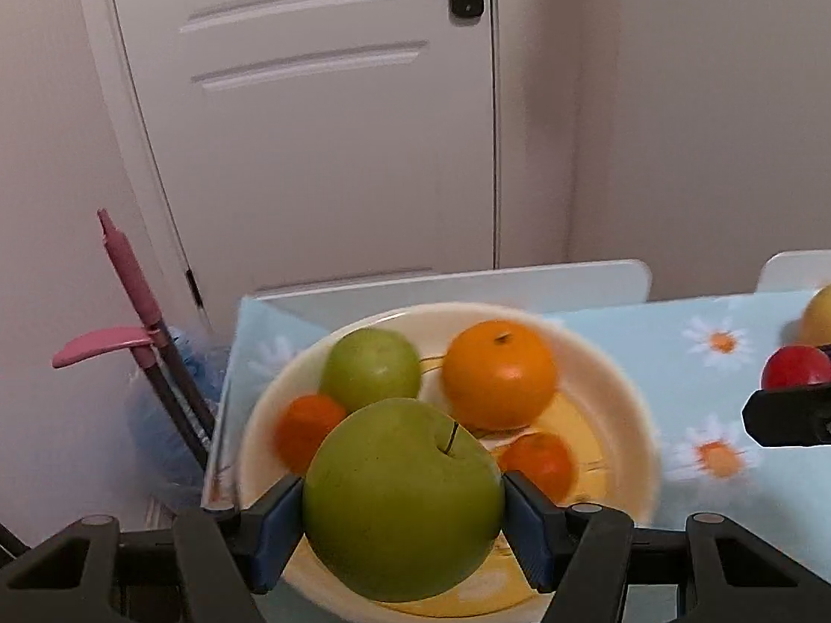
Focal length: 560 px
If the robot pushed the small orange seen at 496,371 sideways toward the small red fruit seen at 794,365, would it push to the left or right, as seen by the camera?
right

For an observer opposite the camera and looking at it, does the small orange seen at 496,371 appear to the left of the small red fruit seen at 794,365?
no

If depth keying removed only the more distant of the small orange seen at 496,371 and the small red fruit seen at 794,365, would the small red fruit seen at 794,365 disappear from the picture?
no

Does the small orange seen at 496,371 miss out on being the less distant of it and the small red fruit seen at 794,365 from the lens?
yes

